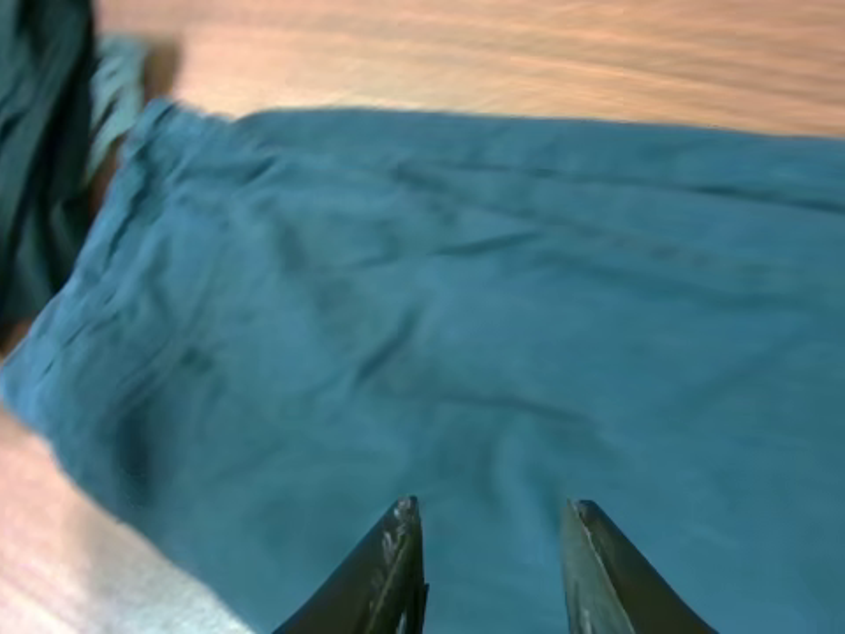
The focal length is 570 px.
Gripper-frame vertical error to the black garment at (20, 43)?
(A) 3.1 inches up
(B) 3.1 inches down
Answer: A
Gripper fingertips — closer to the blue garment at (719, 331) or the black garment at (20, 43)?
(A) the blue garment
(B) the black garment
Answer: A
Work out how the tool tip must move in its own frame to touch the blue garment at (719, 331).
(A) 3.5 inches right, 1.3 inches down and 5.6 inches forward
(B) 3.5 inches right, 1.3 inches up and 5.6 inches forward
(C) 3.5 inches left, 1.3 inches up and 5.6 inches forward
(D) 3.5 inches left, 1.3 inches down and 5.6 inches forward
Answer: A
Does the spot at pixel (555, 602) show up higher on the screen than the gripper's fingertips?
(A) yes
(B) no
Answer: B
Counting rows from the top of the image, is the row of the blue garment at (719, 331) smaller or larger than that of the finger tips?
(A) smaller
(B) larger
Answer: A
